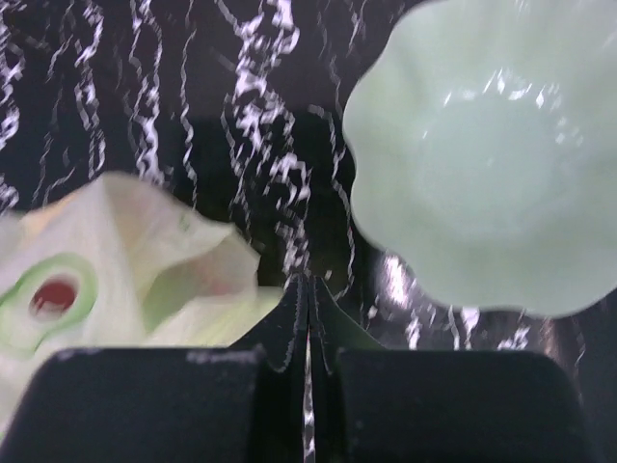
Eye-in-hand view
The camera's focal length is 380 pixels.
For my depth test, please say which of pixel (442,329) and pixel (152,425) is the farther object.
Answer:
pixel (442,329)
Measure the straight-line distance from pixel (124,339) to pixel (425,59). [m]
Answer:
about 0.272 meters
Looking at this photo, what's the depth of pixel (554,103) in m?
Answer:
about 0.285 meters
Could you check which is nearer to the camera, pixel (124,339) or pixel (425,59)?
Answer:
pixel (124,339)
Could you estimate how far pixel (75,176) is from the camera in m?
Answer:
about 0.360 meters
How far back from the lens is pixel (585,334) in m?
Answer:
about 0.297 meters
